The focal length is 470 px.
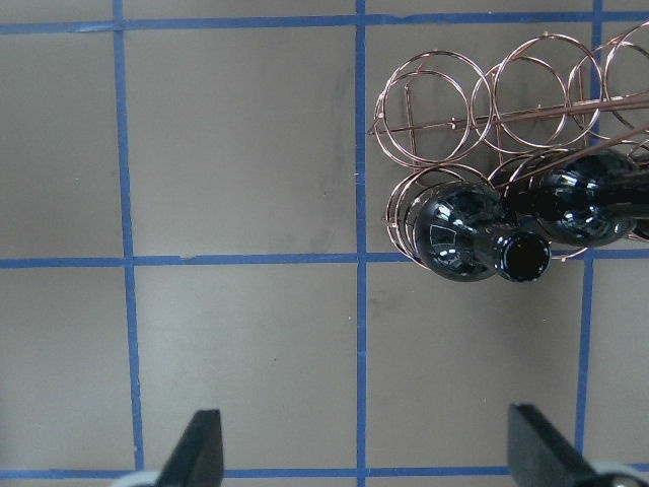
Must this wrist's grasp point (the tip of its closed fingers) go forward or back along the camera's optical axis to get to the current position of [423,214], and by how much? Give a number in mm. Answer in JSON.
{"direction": "forward", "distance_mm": 171}

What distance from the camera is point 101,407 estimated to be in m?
0.510

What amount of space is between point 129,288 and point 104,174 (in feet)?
0.400

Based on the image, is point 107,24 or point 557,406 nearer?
point 107,24

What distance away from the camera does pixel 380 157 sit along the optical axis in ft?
1.577

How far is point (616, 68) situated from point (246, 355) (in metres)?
0.482

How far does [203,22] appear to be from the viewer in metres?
0.466

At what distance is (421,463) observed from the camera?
51.5cm

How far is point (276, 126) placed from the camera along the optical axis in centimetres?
47.7

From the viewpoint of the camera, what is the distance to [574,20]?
46.5cm

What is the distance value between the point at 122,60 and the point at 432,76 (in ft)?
1.026

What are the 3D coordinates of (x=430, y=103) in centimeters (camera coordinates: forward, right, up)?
(47.4, 10.1, 13.8)

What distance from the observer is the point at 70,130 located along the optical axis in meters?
0.478

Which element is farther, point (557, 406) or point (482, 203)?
point (557, 406)

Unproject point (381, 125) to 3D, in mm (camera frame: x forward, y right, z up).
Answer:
(478, 52, 117)

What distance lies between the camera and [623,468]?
0.514 metres

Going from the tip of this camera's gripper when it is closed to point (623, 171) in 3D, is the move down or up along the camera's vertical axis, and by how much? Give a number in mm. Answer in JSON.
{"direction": "up", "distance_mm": 102}

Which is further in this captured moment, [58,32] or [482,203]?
[58,32]

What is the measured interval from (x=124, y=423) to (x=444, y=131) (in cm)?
46.4

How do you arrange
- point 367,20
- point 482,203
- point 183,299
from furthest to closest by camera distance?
1. point 183,299
2. point 367,20
3. point 482,203

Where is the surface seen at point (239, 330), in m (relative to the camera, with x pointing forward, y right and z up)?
(0.500, -0.097, -0.096)

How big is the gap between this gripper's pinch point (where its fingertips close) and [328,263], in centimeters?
33.5

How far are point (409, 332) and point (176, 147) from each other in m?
0.309

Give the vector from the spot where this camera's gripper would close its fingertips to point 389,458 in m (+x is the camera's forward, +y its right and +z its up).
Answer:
(0.354, 0.054, -0.179)

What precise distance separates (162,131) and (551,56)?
39.9 cm

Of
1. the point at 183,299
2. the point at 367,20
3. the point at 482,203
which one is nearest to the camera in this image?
the point at 482,203

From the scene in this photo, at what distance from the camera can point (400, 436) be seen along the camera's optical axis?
0.512m
